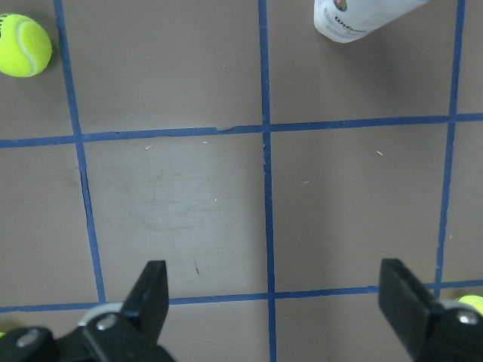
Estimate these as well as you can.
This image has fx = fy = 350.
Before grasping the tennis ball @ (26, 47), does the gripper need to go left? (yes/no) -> yes
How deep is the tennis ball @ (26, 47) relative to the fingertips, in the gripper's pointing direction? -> Still 24 centimetres.
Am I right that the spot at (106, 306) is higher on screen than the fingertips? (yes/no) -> No.
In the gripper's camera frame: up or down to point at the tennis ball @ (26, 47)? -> Should be up.
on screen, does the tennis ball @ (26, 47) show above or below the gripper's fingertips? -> The tennis ball @ (26, 47) appears above the gripper's fingertips in the 2D image.
